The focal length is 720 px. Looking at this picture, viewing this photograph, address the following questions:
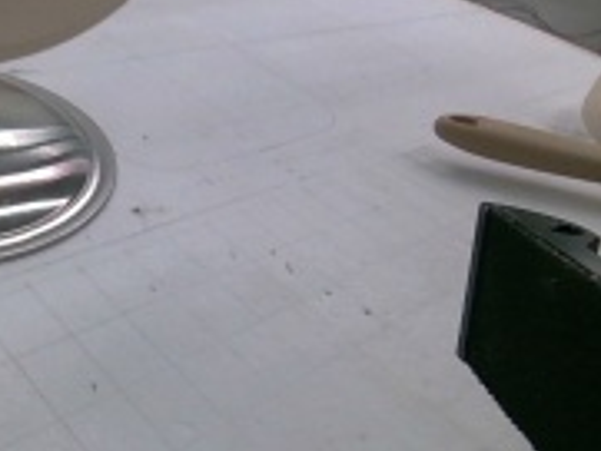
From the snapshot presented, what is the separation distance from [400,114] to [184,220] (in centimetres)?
18.8

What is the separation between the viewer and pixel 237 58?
0.43 metres

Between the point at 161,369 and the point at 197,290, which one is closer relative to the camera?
the point at 161,369

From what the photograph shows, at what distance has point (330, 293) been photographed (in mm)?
263

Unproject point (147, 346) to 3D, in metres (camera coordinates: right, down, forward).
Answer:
(-0.046, 0.036, 0.212)

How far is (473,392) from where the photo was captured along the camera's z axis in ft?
0.80

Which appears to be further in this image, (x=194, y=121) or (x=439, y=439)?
(x=194, y=121)

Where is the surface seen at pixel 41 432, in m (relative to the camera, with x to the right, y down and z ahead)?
(-0.065, 0.053, 0.175)

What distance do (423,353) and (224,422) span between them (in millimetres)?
82

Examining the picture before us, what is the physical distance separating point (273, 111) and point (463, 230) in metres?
0.11

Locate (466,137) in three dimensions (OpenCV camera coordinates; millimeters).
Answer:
(75, -42, 362)

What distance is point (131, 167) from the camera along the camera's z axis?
291 mm

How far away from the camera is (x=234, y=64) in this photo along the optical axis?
416 millimetres

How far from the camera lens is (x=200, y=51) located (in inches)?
16.45

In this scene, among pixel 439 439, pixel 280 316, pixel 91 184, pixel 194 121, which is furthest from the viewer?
pixel 194 121

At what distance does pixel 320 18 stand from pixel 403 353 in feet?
1.14

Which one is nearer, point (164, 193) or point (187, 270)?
point (187, 270)

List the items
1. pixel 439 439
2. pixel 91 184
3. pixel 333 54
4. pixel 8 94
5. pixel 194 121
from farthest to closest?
1. pixel 333 54
2. pixel 194 121
3. pixel 8 94
4. pixel 91 184
5. pixel 439 439

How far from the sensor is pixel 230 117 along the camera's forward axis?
35.7 centimetres

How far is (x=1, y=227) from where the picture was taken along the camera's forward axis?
229 mm

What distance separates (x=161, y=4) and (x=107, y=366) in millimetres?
330

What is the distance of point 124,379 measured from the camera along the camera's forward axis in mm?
198

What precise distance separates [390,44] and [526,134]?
0.613 ft
